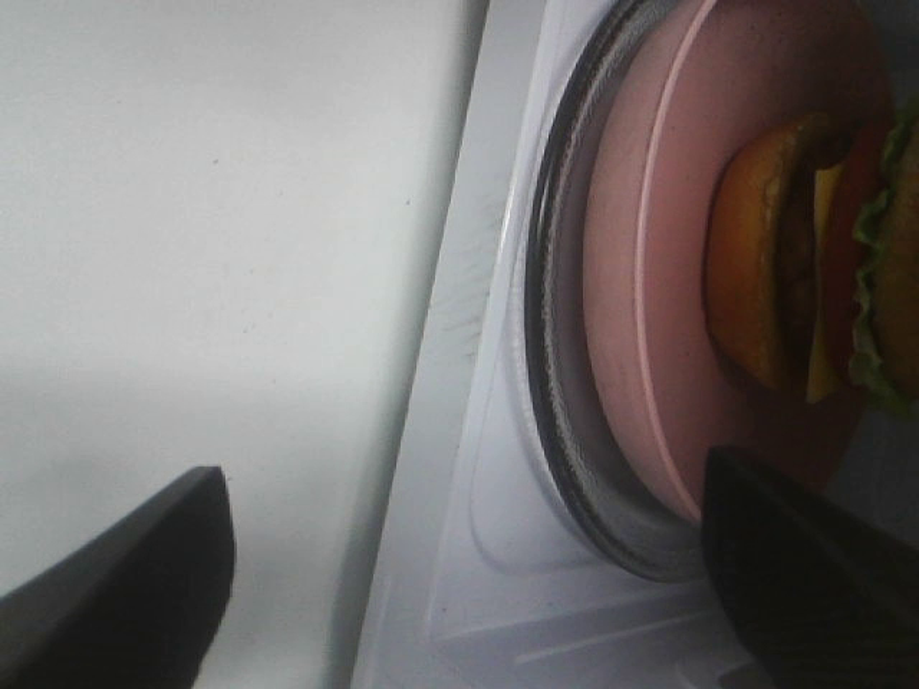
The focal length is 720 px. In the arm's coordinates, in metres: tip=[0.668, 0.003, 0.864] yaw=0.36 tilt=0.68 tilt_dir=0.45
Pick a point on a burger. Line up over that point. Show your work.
Burger: at (783, 272)
Where the gripper would land: (188, 325)
Offset right in the image ~ 0.168 m
Offset up in the image ~ 0.009 m
Image right, in the arm's axes = (cos(yaw), sin(yaw)) = (cos(0.36), sin(0.36)) = (0.936, 0.352)
Image up, in the arm's axes = (-sin(yaw), cos(yaw)) = (-0.352, 0.936)
Move = offset right * image right + offset up * image up = 0.168 * (0.936, 0.352) + 0.009 * (-0.352, 0.936) = (0.154, 0.068) m
Target = tip + move = (0.668, 0.003) + (0.154, 0.068) = (0.822, 0.071) m
Length of the move = sqrt(0.154**2 + 0.068**2) = 0.168 m
Lined up to begin with (within 0.02 m)? 0.168 >= 0.02, so no
